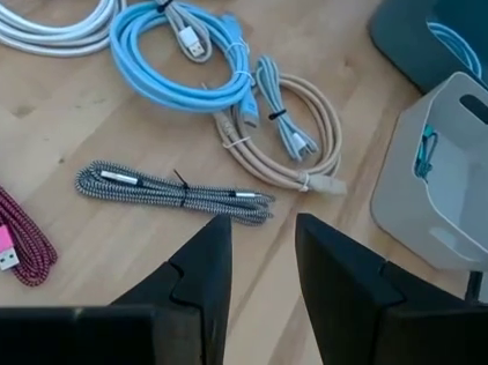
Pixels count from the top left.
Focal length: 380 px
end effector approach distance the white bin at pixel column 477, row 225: 0.283m
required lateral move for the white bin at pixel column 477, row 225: right
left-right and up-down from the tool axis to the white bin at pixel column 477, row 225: right 0.278m, then down 0.162m
